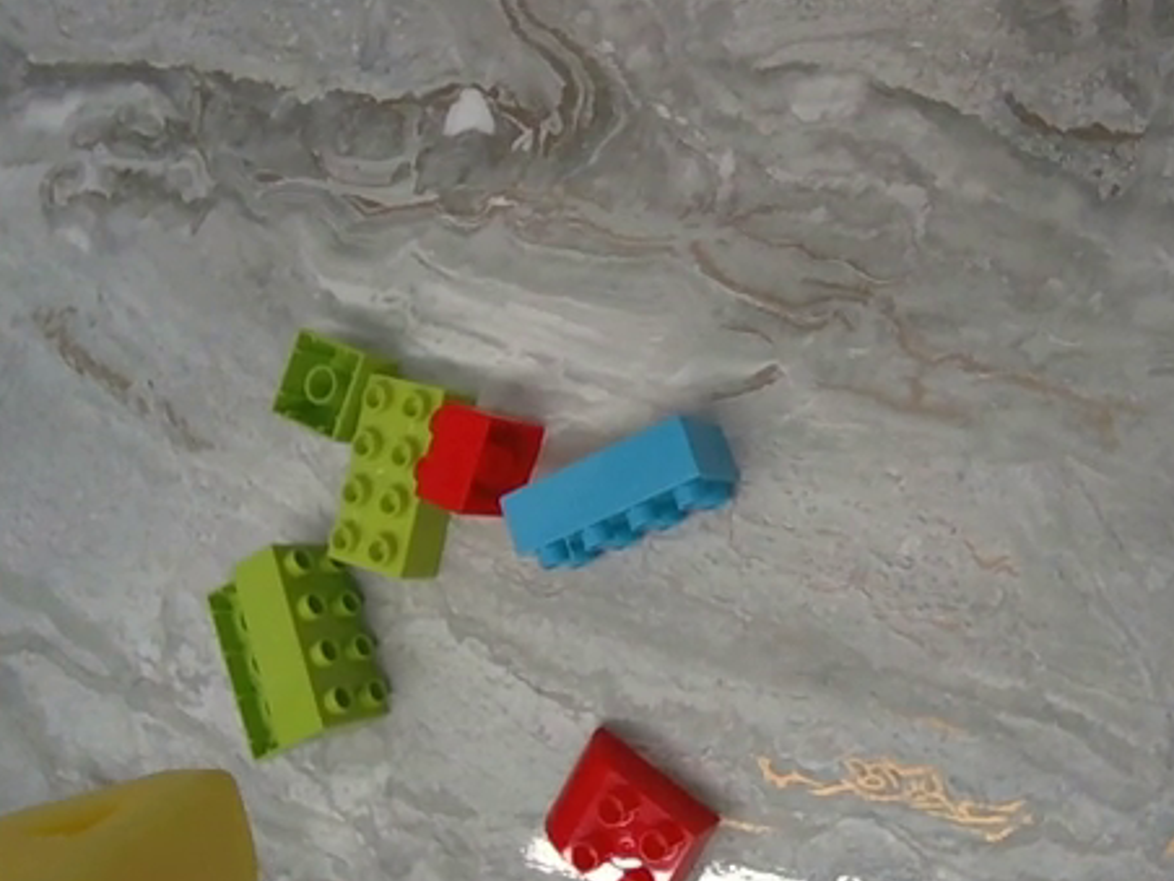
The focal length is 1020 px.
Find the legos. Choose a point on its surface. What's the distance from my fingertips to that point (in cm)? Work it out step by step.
Where the fingertips would meet: pixel (745, 811), depth ≈ 9.3 cm
Legos: pixel (622, 495), depth ≈ 28.9 cm
Forward = object depth − fingertip depth = 28.9 − 9.3 = 19.6 cm
Right of the fingertips ≈ -3.3 cm
Down from the fingertips ≈ -1.6 cm
Distance = √(forward² + right² + down²) = √(19.6² + (-3.3)² + (-1.6)²) = 19.9 cm
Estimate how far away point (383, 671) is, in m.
0.349
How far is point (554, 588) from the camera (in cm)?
32.9
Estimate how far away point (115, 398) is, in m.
0.412
